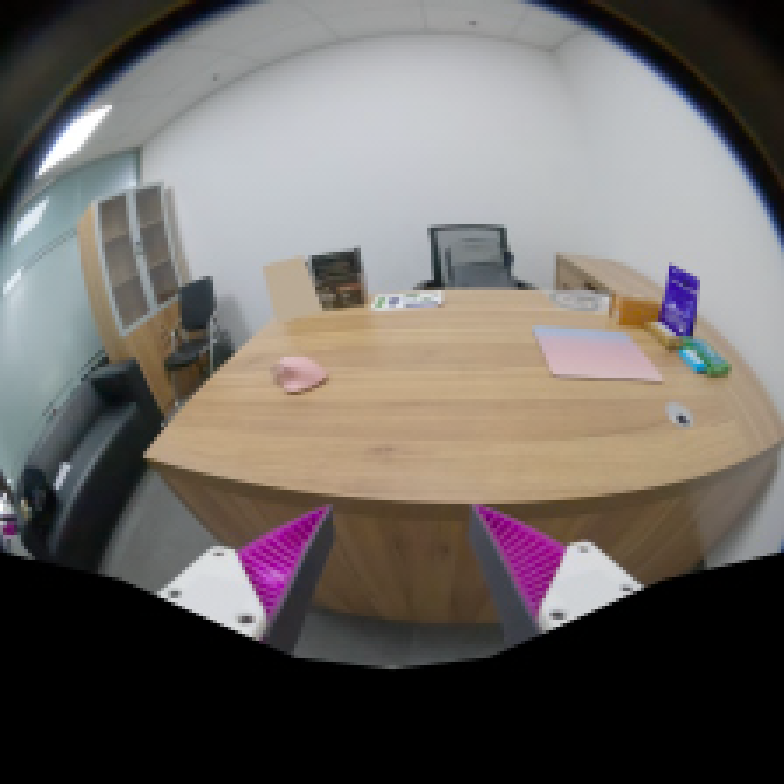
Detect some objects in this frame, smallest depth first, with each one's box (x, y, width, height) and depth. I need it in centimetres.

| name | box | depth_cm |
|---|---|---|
| pink cloth | [270, 357, 56, 35] | 52.6 |
| pink desk mat | [532, 326, 130, 56] | 52.7 |
| orange box | [612, 298, 50, 28] | 59.3 |
| black box | [312, 248, 56, 64] | 81.8 |
| beige board | [262, 259, 60, 63] | 84.0 |
| wooden cabinet | [556, 256, 56, 38] | 123.3 |
| black chair | [416, 224, 120, 66] | 135.9 |
| black chair | [164, 276, 67, 134] | 193.8 |

